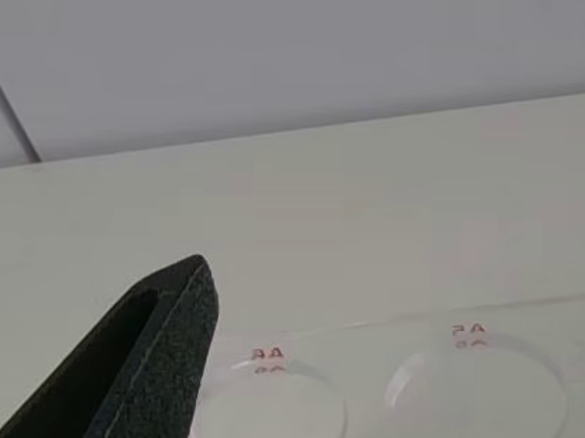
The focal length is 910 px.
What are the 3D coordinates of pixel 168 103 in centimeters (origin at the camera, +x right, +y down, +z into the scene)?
(-4.2, -4.1, 35.6)

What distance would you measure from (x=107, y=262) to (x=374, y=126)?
105mm

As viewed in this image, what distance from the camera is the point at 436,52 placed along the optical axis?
33.0cm

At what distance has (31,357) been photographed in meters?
0.296

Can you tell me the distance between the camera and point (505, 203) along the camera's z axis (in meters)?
0.295

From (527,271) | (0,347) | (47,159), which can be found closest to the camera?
(527,271)

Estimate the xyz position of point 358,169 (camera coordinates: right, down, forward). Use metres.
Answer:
(0.024, -0.017, 0.327)

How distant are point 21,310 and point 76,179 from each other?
0.065 m

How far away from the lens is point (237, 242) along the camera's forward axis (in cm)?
31.2

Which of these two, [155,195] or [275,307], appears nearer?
[275,307]

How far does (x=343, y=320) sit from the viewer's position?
27.5cm

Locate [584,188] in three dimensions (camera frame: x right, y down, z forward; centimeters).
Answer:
(9.6, -1.1, 29.2)

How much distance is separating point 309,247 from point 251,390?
5.8 cm

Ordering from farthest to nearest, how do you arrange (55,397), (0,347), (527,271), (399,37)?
(399,37) > (0,347) > (527,271) > (55,397)

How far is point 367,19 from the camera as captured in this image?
0.325 m

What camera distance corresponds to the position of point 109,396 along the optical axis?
9.3cm

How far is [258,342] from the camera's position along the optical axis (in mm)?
276

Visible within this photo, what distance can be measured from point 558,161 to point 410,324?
0.085m

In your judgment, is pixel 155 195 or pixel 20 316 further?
pixel 155 195

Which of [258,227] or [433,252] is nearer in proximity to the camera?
[433,252]

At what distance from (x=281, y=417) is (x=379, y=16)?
14.7 centimetres

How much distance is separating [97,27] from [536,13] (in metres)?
0.149

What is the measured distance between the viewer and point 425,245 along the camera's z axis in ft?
0.950
